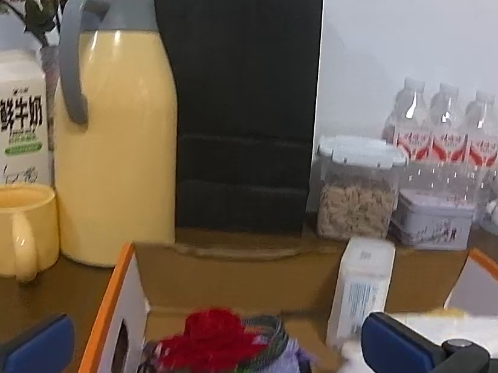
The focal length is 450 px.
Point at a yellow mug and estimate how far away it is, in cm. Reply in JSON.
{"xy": [15, 219], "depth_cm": 40.6}
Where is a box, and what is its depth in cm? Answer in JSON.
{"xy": [156, 285], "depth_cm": 38.7}
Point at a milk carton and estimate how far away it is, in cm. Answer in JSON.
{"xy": [15, 92], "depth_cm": 50.9}
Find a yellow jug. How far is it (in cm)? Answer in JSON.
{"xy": [116, 102], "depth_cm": 43.2}
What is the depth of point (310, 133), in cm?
56.2
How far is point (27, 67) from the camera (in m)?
0.53
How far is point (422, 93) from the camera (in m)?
0.62
